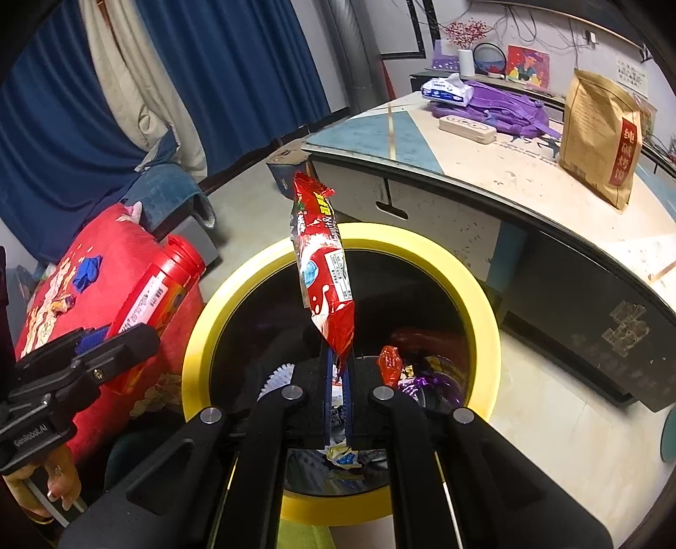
nearer item, the surface at (229, 155) vs the surface at (384, 238):
surface at (384, 238)
closest between the surface at (246, 223) and the surface at (214, 175):
surface at (246, 223)
the surface at (213, 138) z distance from camera (m):
1.5
depth at the surface at (379, 63) (m):
1.6
measured depth of the surface at (368, 303) (m):
0.3
